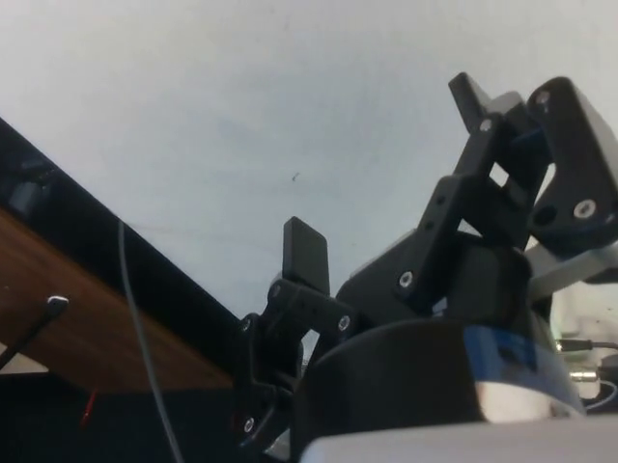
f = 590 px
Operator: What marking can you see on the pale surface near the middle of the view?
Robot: A small dark mark
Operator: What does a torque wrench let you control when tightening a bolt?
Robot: How much twisting force is applied
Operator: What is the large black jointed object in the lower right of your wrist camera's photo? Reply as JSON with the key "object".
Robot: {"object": "robot gripper"}
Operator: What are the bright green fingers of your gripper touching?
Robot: The gripper's fingers are black, not green, and they hold nothing.
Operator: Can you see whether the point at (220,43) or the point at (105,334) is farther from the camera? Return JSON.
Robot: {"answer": "point at (105,334)"}
